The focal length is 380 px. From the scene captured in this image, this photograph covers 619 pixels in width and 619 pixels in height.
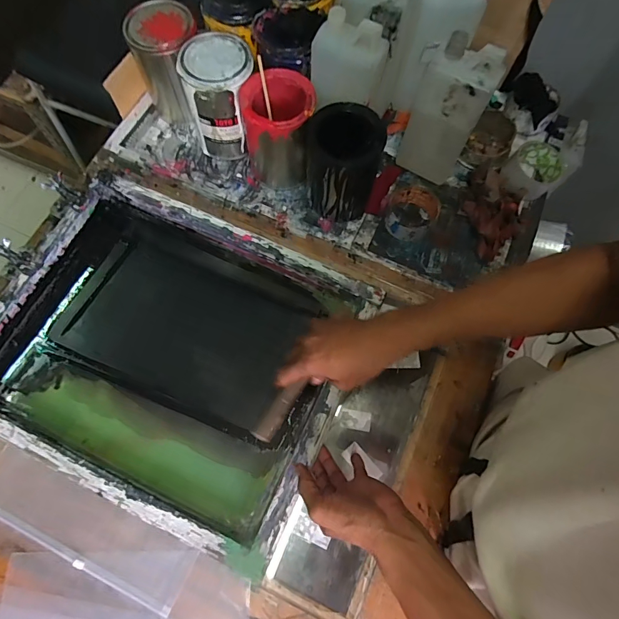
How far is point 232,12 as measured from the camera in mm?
564

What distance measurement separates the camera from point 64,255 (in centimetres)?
57.9

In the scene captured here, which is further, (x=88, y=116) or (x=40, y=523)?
(x=88, y=116)

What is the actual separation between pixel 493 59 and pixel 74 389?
69.4cm

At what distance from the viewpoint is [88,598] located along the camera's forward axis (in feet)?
1.493

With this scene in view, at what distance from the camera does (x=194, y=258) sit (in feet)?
1.938

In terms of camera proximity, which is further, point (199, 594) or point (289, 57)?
point (289, 57)

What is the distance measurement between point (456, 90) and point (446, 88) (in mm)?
15

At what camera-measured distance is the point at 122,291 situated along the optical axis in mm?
570

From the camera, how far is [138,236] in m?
0.603

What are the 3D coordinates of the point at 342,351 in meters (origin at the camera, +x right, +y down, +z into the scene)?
(0.033, 0.041, 0.379)

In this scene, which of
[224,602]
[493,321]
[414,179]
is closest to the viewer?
[493,321]

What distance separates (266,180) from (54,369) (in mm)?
425

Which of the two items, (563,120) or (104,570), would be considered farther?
(563,120)

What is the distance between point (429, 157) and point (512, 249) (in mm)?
198

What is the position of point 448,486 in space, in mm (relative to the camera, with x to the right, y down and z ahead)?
(185, 234, 510)

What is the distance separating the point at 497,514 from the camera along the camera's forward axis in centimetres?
31.7

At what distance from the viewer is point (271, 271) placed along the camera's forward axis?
58.8cm

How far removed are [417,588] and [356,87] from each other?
1.885 ft

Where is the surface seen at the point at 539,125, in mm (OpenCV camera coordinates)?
(405, -323, 675)

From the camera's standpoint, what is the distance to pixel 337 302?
57.4 centimetres

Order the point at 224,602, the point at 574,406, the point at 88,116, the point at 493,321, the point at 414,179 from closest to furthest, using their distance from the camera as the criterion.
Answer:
the point at 574,406 → the point at 493,321 → the point at 224,602 → the point at 414,179 → the point at 88,116

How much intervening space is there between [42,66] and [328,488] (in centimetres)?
97.9
